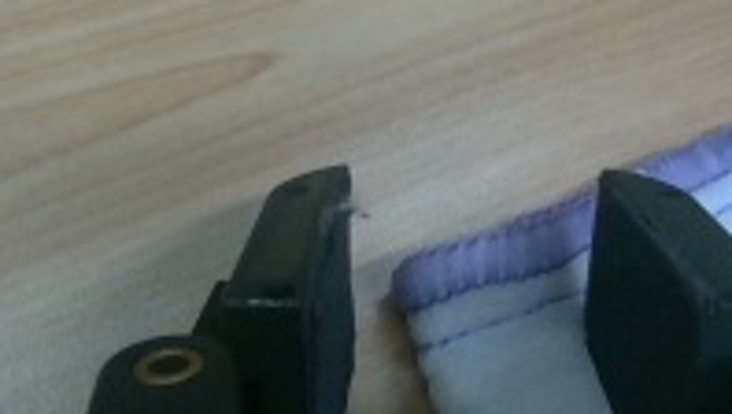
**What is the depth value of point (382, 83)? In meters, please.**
Close to 0.128 m.

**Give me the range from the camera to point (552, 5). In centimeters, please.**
14.2 cm from the camera.

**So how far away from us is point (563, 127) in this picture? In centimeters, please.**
It's about 12.9 cm away.

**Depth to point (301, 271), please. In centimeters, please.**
Around 7.4 cm.

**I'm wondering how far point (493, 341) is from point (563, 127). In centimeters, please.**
Roughly 4.4 cm.

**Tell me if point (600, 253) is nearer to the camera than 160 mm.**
Yes.

